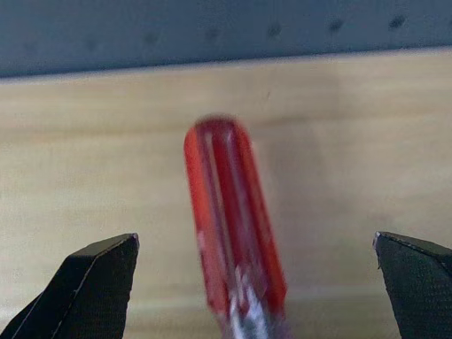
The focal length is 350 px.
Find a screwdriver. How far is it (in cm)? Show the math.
Pixel: (244, 278)
Endpoints: (203, 277), (279, 264)
Apparent size = √((279 - 203)² + (277 - 264)²) = 77 px
Physical size ≈ 2.5 cm
Depth = focal length · physical size / apparent size = 350 · 2.5 / 77 = 11.4 cm
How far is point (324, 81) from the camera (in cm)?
16.2
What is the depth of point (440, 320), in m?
0.07
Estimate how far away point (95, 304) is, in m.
0.07
